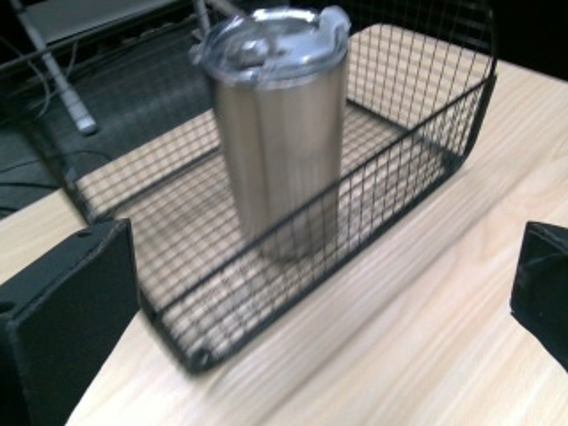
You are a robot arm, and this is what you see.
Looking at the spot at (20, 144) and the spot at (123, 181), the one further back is the spot at (20, 144).
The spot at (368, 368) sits 26.5 centimetres from the camera.
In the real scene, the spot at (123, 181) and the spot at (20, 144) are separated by 151.5 centimetres, point to point.
